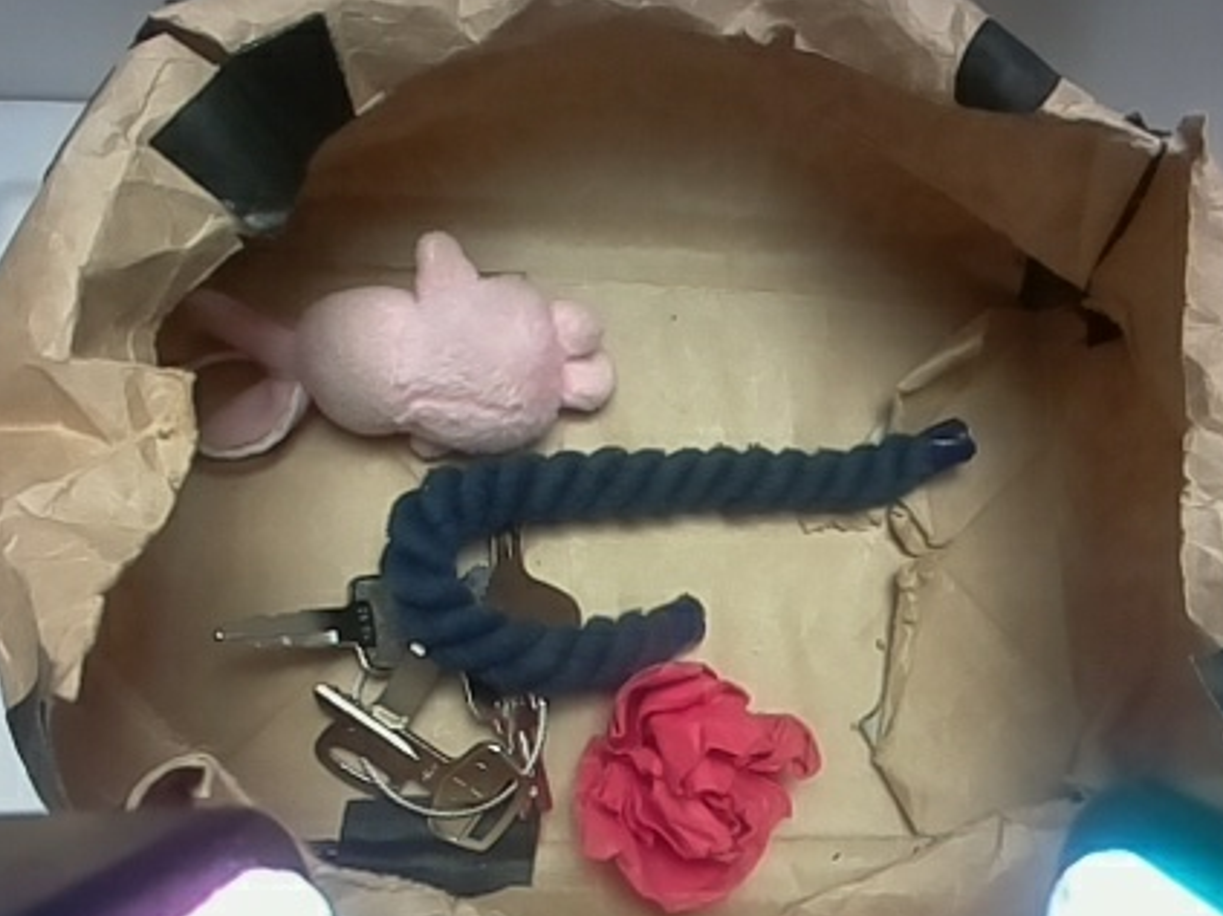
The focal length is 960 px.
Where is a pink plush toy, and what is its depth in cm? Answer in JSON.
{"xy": [464, 362], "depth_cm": 22.4}
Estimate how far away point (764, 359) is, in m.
0.273
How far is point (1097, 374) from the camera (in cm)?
26.2
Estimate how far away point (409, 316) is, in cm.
22.5
